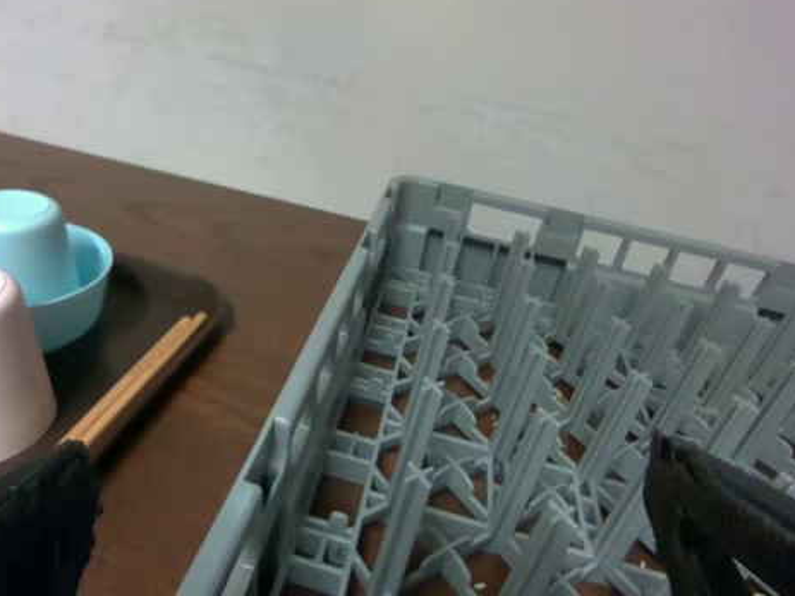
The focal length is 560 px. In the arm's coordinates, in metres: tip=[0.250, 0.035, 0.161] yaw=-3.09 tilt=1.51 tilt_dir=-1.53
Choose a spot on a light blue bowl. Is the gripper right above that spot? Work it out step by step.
Light blue bowl: pixel (64, 315)
Where the gripper would land: below the image
Gap right in the image ~ -0.164 m
Gap up in the image ~ 0.222 m
Image right, in the arm's axes = (cos(yaw), sin(yaw)) = (cos(-3.09), sin(-3.09)) = (-0.999, -0.052)
Image up, in the arm's axes = (-sin(yaw), cos(yaw)) = (0.052, -0.999)
Move = gap right * image right + gap up * image up = -0.164 * (-0.999, -0.052) + 0.222 * (0.052, -0.999) = (0.175, -0.213) m
New position = tip + move = (0.250, 0.035) + (0.175, -0.213) = (0.425, -0.178) m
Length of the move = sqrt(0.175**2 + (-0.213)**2) = 0.276 m
Lined up (within 0.02 m)? 0.276 >= 0.02, so no
